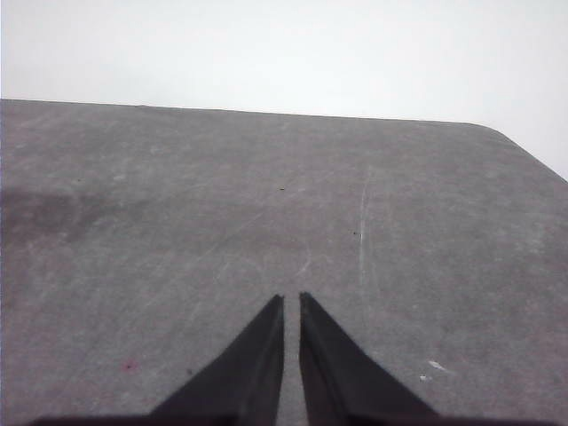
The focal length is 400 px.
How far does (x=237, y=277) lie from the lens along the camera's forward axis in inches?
12.73

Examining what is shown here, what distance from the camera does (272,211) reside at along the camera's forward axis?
1.367 ft

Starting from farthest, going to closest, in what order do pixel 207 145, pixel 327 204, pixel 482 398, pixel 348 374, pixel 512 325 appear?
pixel 207 145, pixel 327 204, pixel 512 325, pixel 482 398, pixel 348 374

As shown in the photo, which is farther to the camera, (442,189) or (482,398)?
(442,189)

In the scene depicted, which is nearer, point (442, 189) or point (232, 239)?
point (232, 239)

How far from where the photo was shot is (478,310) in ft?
1.010

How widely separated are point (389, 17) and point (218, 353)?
578 millimetres

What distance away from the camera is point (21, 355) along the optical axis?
9.76 inches

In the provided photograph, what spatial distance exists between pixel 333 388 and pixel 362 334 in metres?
0.216

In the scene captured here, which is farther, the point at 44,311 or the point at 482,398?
the point at 44,311

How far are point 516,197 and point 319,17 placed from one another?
39.5 cm

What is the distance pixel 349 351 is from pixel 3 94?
2.700 feet

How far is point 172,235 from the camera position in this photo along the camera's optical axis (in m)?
0.368

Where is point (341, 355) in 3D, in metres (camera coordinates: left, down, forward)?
(-0.011, 0.031, 0.086)

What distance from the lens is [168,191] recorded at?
0.439m

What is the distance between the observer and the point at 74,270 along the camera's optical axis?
31.9 cm

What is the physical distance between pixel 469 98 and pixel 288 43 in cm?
32.2

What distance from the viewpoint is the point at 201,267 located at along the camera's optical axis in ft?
1.088

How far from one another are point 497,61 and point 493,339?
541mm

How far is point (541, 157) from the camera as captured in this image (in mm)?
742

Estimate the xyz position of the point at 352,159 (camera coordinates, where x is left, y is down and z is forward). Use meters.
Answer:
(-0.084, -0.072, 0.549)

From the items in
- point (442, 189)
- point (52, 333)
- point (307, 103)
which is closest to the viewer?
point (52, 333)

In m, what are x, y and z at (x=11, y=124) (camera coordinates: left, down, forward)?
(0.404, -0.126, 0.581)
